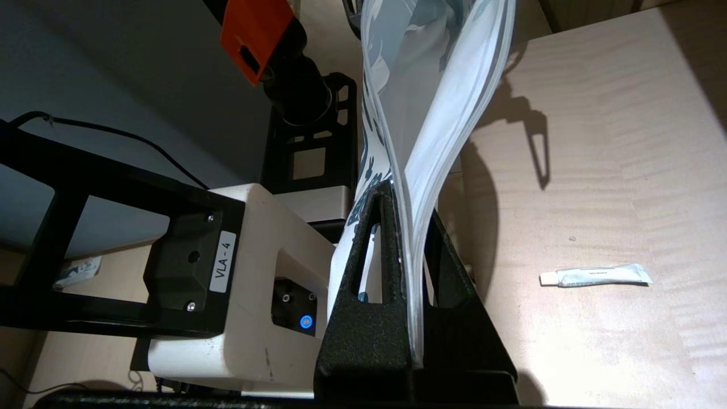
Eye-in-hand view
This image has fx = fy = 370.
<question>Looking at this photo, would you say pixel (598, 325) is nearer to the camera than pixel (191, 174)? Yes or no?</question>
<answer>Yes.</answer>
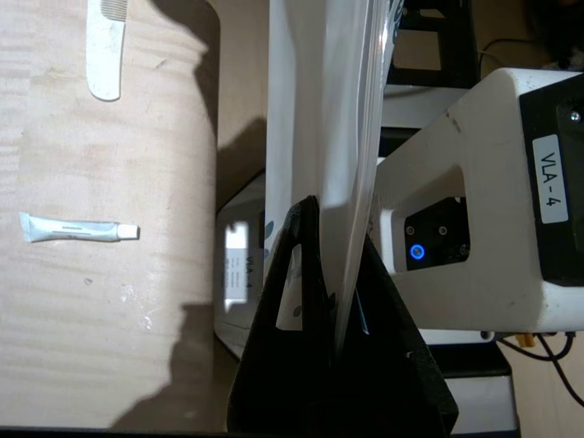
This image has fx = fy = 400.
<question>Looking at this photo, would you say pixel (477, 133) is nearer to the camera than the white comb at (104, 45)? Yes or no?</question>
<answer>Yes.</answer>
